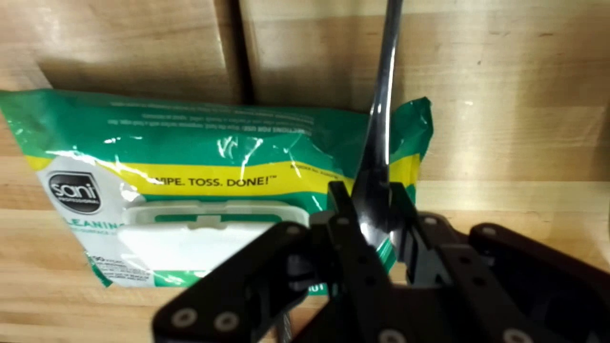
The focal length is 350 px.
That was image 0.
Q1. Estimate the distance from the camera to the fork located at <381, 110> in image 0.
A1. 0.152 m

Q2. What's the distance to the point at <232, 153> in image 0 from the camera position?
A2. 0.177 m

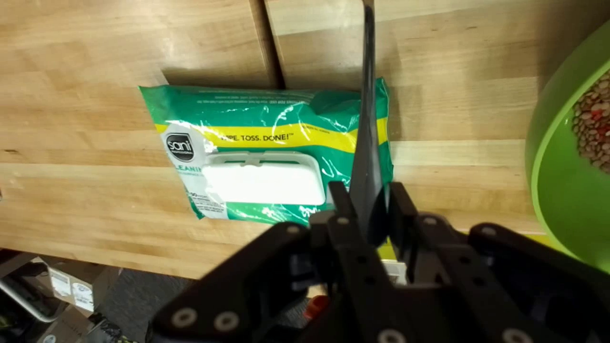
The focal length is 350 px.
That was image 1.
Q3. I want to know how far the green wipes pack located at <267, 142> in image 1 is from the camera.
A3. 0.301 m

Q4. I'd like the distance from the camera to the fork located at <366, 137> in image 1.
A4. 0.164 m

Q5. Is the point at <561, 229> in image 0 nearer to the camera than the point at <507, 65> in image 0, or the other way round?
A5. the point at <507, 65> in image 0

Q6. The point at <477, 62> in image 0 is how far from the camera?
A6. 0.183 m

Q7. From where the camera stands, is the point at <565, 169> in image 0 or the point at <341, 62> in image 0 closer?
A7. the point at <341, 62> in image 0

